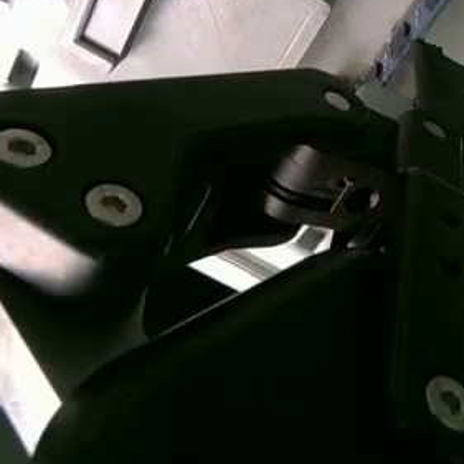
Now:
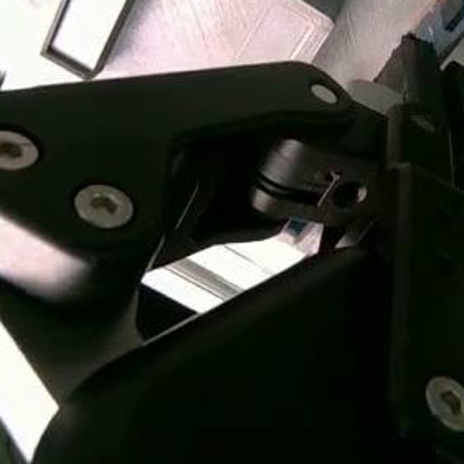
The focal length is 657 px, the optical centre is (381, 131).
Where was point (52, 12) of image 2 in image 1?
[83, 5]
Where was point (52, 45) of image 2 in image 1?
[83, 34]
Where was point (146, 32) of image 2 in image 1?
[165, 20]
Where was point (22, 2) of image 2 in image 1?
out of view
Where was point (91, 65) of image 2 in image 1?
[118, 50]
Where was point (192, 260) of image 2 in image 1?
hidden
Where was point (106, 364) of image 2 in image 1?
on the gripper
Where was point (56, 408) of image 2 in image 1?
on the gripper
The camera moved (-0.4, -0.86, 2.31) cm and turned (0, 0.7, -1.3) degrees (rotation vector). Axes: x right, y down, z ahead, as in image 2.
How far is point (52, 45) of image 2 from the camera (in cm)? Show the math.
Same point in image 1: (83, 34)
Lens distortion: small
Corrected for the turn = (83, 34) rotated by (0, -0.7, 1.3) degrees = (76, 27)
Shift in x = 76 − 52 = 24 px
Pixels from centre = 76 − 381 = -305 px
Depth = (focal length × move right − pixels from centre × move ahead) ÷ shift = (657 × (-0.4) − (-305) × 2.31) ÷ 24 = (-262.8 − (-704.55)) ÷ 24 = 441.75 ÷ 24 = 18.4 cm
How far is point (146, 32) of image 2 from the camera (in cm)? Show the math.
Same point in image 1: (165, 20)
Lens distortion: small
Corrected for the turn = (165, 20) rotated by (0, -0.7, 1.3) degrees = (159, 15)
Shift in y = 15 − 32 = -17 px
Pixels from centre = 15 − 131 = -116 px
Depth = (focal length × move down − pixels from centre × move ahead) ÷ shift = (657 × (-0.86) − (-116) × 2.31) ÷ (-17) = (-565.02 − (-267.96)) ÷ (-17) = -297.06 ÷ (-17) = 17.5 cm
